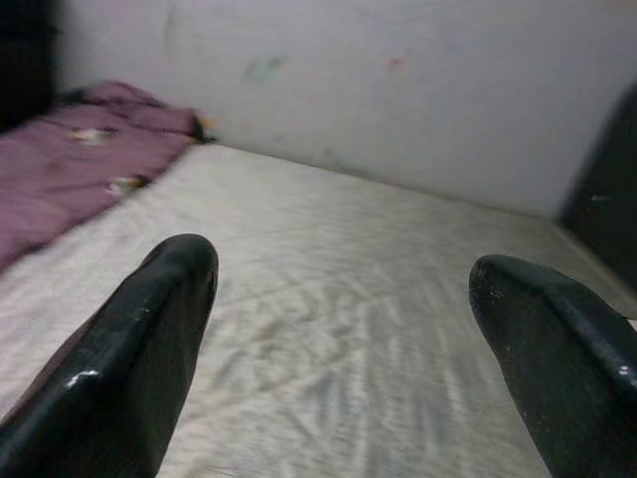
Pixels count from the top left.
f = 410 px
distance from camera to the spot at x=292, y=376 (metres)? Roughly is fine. Around 0.59 metres.
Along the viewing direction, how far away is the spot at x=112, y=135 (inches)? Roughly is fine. I'd say 46 inches.
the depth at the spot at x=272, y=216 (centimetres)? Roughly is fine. Its depth is about 102 centimetres.
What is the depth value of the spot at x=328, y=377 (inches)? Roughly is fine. That's 24 inches.
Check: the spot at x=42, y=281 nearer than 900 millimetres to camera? Yes.
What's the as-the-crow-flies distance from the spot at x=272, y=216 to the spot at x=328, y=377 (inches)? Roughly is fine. Straight line: 20 inches.
